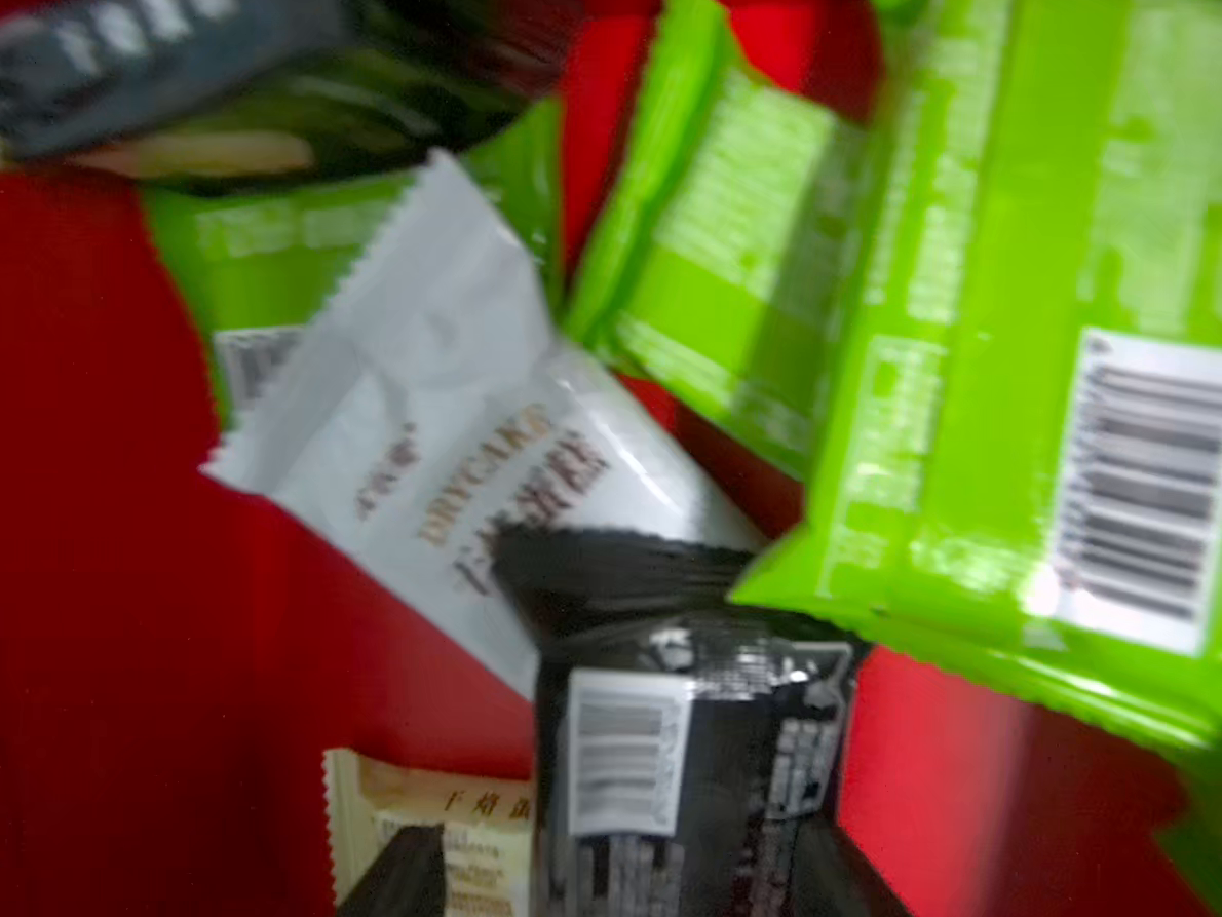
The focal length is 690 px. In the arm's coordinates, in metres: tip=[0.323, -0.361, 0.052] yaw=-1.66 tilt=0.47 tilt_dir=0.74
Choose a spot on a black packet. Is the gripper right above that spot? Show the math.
Black packet: at (694, 698)
Where the gripper would land: (613, 853)
Error right in the picture ~ 0.011 m
Error up in the picture ~ 0.024 m
Picture right, in the arm's axes = (cos(yaw), sin(yaw)) = (cos(-1.66), sin(-1.66)) = (-0.089, -0.996)
Picture up, in the arm's axes = (-sin(yaw), cos(yaw)) = (0.996, -0.089)
Move = error right * picture right + error up * picture up = 0.011 * (-0.089, -0.996) + 0.024 * (0.996, -0.089) = (0.023, -0.013) m
Goal = tip + move = (0.323, -0.361) + (0.023, -0.013) = (0.346, -0.374) m
Length of the move = sqrt(0.023**2 + (-0.013)**2) = 0.026 m
Lined up (within 0.02 m)? 0.026 >= 0.02, so no
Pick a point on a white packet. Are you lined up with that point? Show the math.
White packet: at (434, 420)
Where the gripper would land: (613, 853)
Error right in the picture ~ -0.025 m
Error up in the picture ~ 0.055 m
Picture right, in the arm's axes = (cos(yaw), sin(yaw)) = (cos(-1.66), sin(-1.66)) = (-0.089, -0.996)
Picture up, in the arm's axes = (-sin(yaw), cos(yaw)) = (0.996, -0.089)
Move = error right * picture right + error up * picture up = -0.025 * (-0.089, -0.996) + 0.055 * (0.996, -0.089) = (0.057, 0.020) m
Goal = tip + move = (0.323, -0.361) + (0.057, 0.020) = (0.380, -0.341) m
Length of the move = sqrt(0.057**2 + 0.020**2) = 0.060 m
Lined up (within 0.02 m)? 0.060 >= 0.02, so no
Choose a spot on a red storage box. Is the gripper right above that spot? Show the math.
Red storage box: at (167, 647)
Where the gripper would land: (613, 853)
Error right in the picture ~ -0.097 m
Error up in the picture ~ 0.009 m
Picture right, in the arm's axes = (cos(yaw), sin(yaw)) = (cos(-1.66), sin(-1.66)) = (-0.089, -0.996)
Picture up, in the arm's axes = (-sin(yaw), cos(yaw)) = (0.996, -0.089)
Move = error right * picture right + error up * picture up = -0.097 * (-0.089, -0.996) + 0.009 * (0.996, -0.089) = (0.018, 0.096) m
Goal = tip + move = (0.323, -0.361) + (0.018, 0.096) = (0.341, -0.265) m
Length of the move = sqrt(0.018**2 + 0.096**2) = 0.098 m
Lined up (within 0.02 m)? 0.098 >= 0.02, so no
